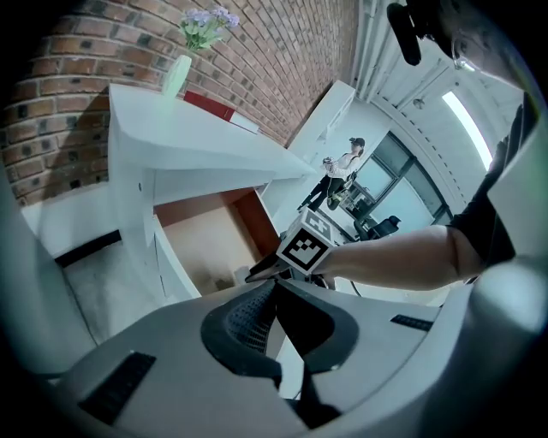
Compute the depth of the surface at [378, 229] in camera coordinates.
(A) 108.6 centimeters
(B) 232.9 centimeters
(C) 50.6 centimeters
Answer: B
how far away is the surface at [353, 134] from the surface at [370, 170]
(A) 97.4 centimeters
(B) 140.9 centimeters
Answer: A
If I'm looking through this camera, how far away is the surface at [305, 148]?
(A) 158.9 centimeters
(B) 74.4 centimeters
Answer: A
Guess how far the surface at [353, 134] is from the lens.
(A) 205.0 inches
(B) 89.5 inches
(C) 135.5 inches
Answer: B
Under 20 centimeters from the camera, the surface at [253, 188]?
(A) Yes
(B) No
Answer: B
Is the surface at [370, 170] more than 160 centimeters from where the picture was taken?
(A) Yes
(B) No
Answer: A
